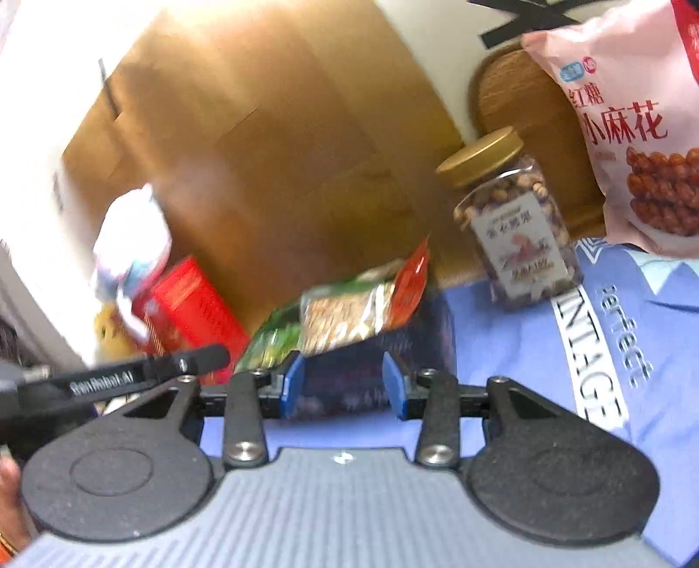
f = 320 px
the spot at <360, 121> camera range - 33.9 cm
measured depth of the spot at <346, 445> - 25.7 cm
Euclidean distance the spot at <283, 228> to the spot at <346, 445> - 30.3 cm
